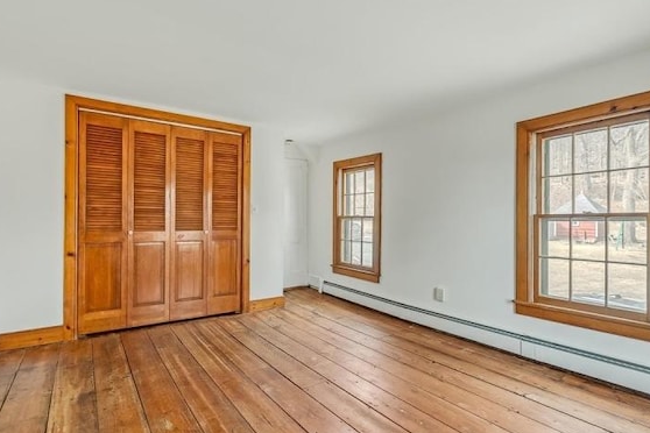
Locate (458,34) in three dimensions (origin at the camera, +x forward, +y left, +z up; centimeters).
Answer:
(225, -83, 114)

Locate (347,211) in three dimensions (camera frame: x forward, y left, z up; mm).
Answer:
(5228, -330, 76)

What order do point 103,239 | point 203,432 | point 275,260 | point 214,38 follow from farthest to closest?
point 275,260, point 103,239, point 214,38, point 203,432

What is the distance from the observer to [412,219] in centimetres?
410

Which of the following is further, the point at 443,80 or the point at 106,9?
the point at 443,80

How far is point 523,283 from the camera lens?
3.05m

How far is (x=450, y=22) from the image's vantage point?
2119 mm

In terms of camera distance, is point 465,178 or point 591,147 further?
point 465,178

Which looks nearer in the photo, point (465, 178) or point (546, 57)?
point (546, 57)

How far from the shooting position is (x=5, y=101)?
117 inches

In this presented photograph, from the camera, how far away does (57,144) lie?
3.17 meters

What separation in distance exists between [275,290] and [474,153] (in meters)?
2.80

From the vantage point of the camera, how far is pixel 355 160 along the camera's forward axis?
4933mm

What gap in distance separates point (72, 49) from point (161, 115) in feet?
4.17

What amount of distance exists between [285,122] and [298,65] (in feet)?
5.44

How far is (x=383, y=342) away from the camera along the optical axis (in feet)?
10.9

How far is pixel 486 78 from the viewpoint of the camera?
9.61 feet

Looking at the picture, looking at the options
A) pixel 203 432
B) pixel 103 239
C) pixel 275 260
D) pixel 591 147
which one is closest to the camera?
pixel 203 432

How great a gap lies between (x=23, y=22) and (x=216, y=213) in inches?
92.2

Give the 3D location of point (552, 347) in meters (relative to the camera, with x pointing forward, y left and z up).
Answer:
(2.84, -1.81, -1.04)

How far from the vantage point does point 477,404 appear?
2.22 metres

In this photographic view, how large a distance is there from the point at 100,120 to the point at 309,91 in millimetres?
2040

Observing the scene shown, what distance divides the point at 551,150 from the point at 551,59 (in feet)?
2.49
